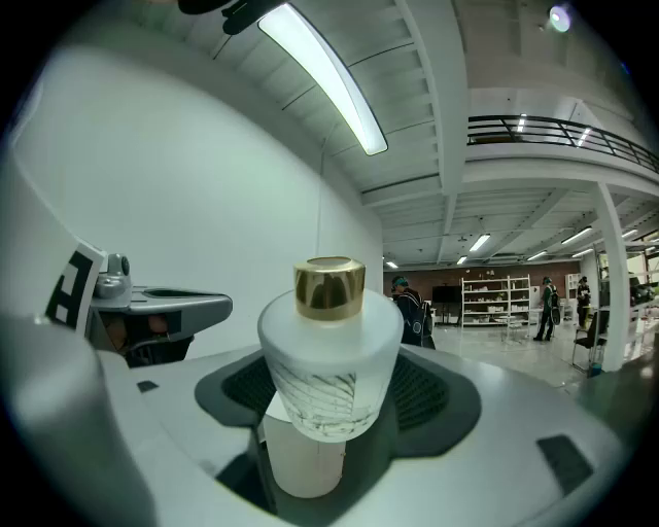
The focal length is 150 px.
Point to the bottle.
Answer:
(326, 351)

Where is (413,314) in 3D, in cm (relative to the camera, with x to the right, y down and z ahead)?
(105.4, 63.1, 183.6)

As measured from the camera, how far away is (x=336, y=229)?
1544 mm

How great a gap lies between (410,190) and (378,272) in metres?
1.417

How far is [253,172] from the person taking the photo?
31.20 inches

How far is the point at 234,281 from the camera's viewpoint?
2.313ft

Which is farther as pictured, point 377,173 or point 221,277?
point 377,173

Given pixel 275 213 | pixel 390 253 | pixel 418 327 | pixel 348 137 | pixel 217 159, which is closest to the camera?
pixel 217 159

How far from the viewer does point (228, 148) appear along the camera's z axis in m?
0.642

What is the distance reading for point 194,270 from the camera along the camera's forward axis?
0.547 meters

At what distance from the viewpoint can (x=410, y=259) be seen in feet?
15.538

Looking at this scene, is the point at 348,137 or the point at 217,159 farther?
the point at 348,137

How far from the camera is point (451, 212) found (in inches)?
81.72

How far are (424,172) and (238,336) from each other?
244.1 centimetres

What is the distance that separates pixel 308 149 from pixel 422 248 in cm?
462.9

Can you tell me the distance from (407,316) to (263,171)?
214.1 cm

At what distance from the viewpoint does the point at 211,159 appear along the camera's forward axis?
0.576 meters

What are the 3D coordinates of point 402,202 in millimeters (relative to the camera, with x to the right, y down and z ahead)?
(1163, -1061, 2353)
